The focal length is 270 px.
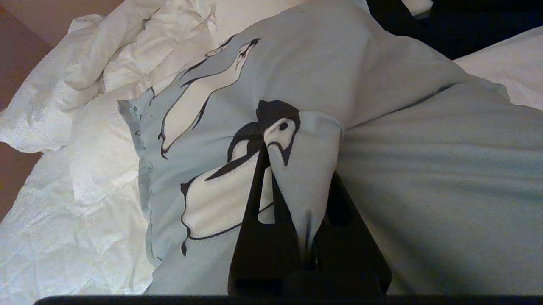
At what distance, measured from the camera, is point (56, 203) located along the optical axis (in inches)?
43.51

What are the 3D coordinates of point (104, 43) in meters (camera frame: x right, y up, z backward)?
(-0.721, 0.477, -1.183)

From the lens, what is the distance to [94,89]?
1171mm

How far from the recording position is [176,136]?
0.690 feet

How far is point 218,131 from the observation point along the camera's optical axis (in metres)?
0.179

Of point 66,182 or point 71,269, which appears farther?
point 66,182

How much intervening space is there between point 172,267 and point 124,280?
0.765 metres

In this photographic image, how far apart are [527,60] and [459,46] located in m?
0.189

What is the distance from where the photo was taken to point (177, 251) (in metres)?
0.152

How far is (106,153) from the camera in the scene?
91.0cm

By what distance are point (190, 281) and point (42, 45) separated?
2844mm

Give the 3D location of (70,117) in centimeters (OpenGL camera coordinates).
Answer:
(-81.2, 14.6, -110.7)

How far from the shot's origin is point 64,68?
3.715 feet

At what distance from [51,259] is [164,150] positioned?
1.041 meters

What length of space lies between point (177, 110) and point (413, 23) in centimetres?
76.5

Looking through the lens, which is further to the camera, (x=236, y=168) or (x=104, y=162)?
(x=104, y=162)

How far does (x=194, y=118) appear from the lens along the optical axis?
0.206 metres

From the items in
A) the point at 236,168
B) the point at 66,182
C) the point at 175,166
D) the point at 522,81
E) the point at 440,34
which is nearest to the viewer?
the point at 236,168

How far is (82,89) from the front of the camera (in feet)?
3.726

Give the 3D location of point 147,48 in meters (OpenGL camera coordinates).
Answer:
(-0.569, 0.485, -1.257)

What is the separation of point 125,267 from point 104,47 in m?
0.936

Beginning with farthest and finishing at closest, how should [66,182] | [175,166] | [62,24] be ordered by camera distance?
[62,24] > [66,182] > [175,166]

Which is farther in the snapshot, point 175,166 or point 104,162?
point 104,162
